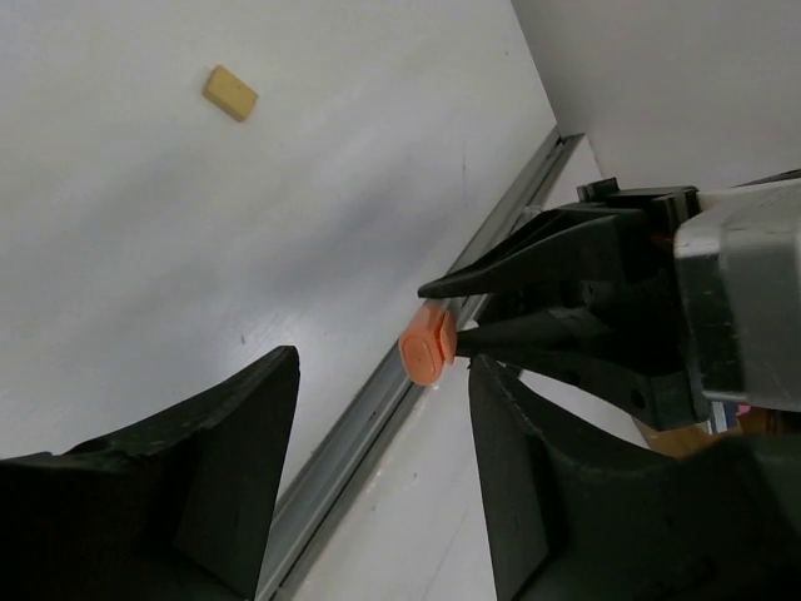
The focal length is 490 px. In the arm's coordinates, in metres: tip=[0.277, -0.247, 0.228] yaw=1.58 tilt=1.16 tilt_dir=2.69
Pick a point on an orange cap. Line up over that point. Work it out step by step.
Orange cap: pixel (426, 347)
Going straight down, the gripper lands at: (141, 350)
Gap right in the image ≈ 0.037 m
Gap up in the image ≈ 0.004 m
Image right, in the arm's axes = (cos(yaw), sin(yaw)) = (cos(1.58), sin(1.58)) = (-0.009, 1.000)
Image up, in the arm's axes = (-sin(yaw), cos(yaw)) = (-1.000, -0.009)
Move = gap right * image right + gap up * image up = 0.037 * (-0.009, 1.000) + 0.004 * (-1.000, -0.009) = (-0.004, 0.037) m
Target = tip + move = (0.277, -0.247) + (-0.004, 0.037) = (0.273, -0.210) m
Length of the move = sqrt((-0.004)^2 + 0.037^2) = 0.037 m
Lined up to begin with (within 0.02 m)? 0.037 >= 0.02, so no
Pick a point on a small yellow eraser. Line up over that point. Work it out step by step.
Small yellow eraser: pixel (232, 93)
Going straight down, the gripper lands at: (141, 350)
Gap right in the image ≈ 0.046 m
Gap up in the image ≈ 0.178 m
Image right, in the arm's axes = (cos(yaw), sin(yaw)) = (cos(1.58), sin(1.58)) = (-0.009, 1.000)
Image up, in the arm's axes = (-sin(yaw), cos(yaw)) = (-1.000, -0.009)
Move = gap right * image right + gap up * image up = 0.046 * (-0.009, 1.000) + 0.178 * (-1.000, -0.009) = (-0.178, 0.044) m
Target = tip + move = (0.277, -0.247) + (-0.178, 0.044) = (0.099, -0.203) m
Length of the move = sqrt((-0.178)^2 + 0.044^2) = 0.183 m
Lined up to begin with (within 0.02 m)? 0.183 >= 0.02, so no
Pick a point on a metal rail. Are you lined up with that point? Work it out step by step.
Metal rail: pixel (376, 413)
Going straight down, the gripper lands at: (141, 350)
Gap right in the image ≈ 0.201 m
Gap up in the image ≈ -0.057 m
Image right, in the arm's axes = (cos(yaw), sin(yaw)) = (cos(1.58), sin(1.58)) = (-0.009, 1.000)
Image up, in the arm's axes = (-sin(yaw), cos(yaw)) = (-1.000, -0.009)
Move = gap right * image right + gap up * image up = 0.201 * (-0.009, 1.000) + (-0.057) * (-1.000, -0.009) = (0.055, 0.202) m
Target = tip + move = (0.277, -0.247) + (0.055, 0.202) = (0.332, -0.045) m
Length of the move = sqrt(0.055^2 + 0.202^2) = 0.209 m
Lined up (within 0.02 m)? 0.209 >= 0.02, so no
